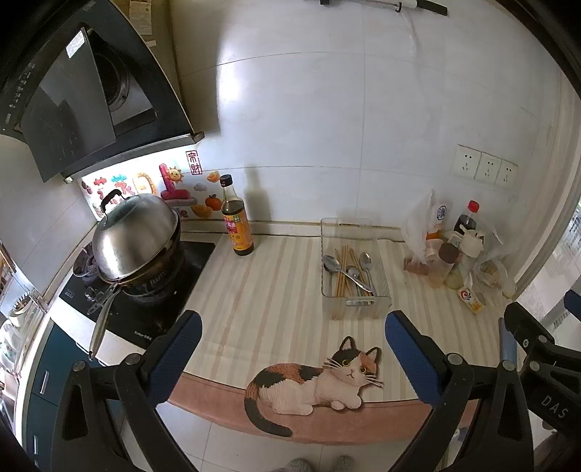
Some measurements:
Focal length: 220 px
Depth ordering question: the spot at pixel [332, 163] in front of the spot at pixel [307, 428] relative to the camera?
No

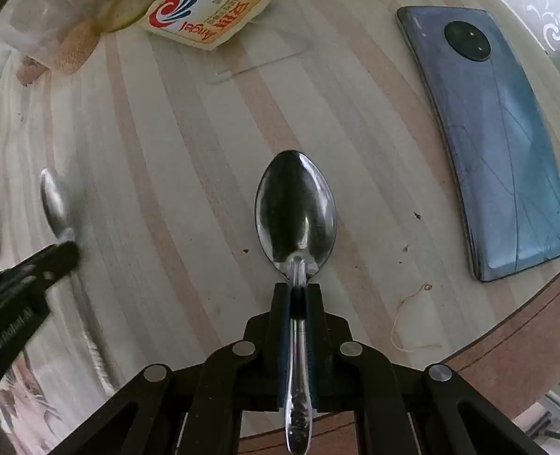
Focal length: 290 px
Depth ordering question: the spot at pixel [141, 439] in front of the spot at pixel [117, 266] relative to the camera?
Yes

